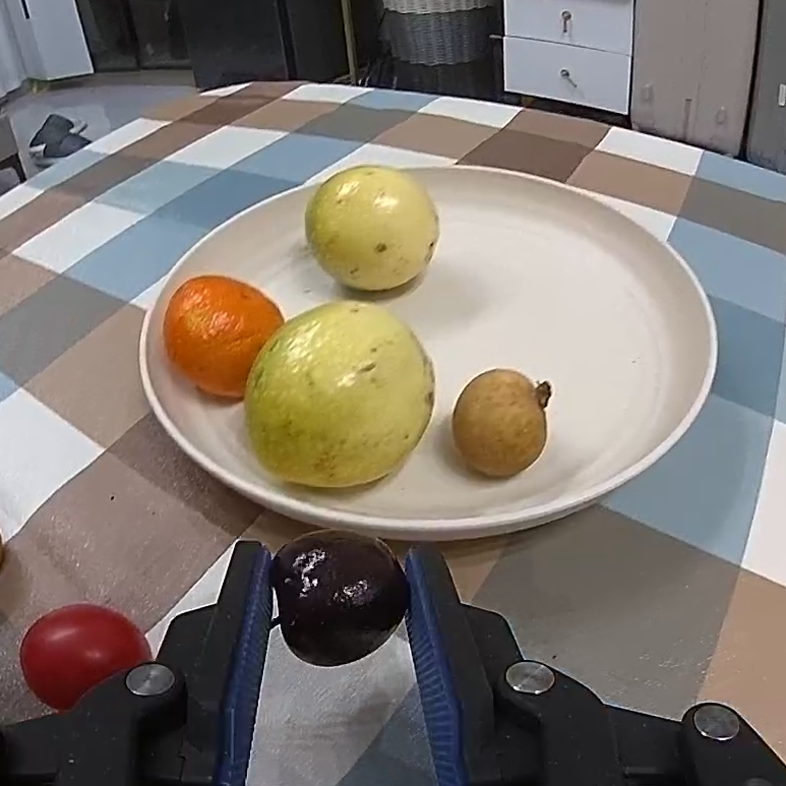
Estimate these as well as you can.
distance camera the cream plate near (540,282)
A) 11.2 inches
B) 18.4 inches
A)
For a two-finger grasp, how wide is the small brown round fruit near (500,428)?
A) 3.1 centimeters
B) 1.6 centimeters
A)
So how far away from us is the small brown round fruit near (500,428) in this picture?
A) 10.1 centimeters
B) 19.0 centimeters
B)
